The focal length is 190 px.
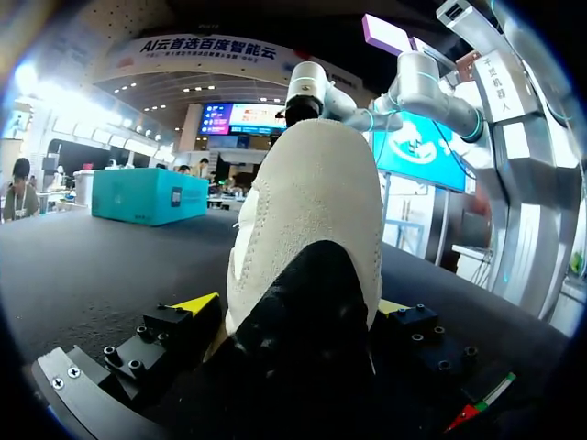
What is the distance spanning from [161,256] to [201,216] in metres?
0.455

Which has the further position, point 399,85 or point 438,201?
point 438,201

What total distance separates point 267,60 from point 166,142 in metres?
4.515

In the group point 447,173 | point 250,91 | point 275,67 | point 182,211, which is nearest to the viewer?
point 182,211

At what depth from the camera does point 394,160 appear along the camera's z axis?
54.21 inches

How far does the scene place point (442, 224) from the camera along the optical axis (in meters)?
1.542

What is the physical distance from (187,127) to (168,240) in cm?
725.4

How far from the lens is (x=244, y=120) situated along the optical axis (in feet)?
20.040

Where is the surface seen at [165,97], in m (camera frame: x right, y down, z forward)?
(-4.465, -4.494, 4.664)

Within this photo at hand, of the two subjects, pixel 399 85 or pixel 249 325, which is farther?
pixel 399 85

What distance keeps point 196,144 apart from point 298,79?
6.938m

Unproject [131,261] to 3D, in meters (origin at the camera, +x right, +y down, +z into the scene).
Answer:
(-0.200, 0.046, 0.178)

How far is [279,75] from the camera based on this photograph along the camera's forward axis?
464.7 centimetres

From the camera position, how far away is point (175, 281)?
0.166 meters

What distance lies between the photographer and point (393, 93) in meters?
0.456

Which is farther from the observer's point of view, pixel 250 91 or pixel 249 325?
pixel 250 91

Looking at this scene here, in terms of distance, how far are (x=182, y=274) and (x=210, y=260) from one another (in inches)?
2.33

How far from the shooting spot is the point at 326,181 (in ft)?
0.169

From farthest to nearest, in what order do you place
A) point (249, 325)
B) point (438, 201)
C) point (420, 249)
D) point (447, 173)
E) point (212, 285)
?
point (420, 249), point (438, 201), point (447, 173), point (212, 285), point (249, 325)

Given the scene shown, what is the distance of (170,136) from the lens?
5.502 m

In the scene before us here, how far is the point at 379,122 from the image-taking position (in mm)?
634

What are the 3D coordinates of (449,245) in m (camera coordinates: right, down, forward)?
(1.607, 0.210, 1.484)

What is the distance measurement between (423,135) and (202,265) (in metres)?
1.905
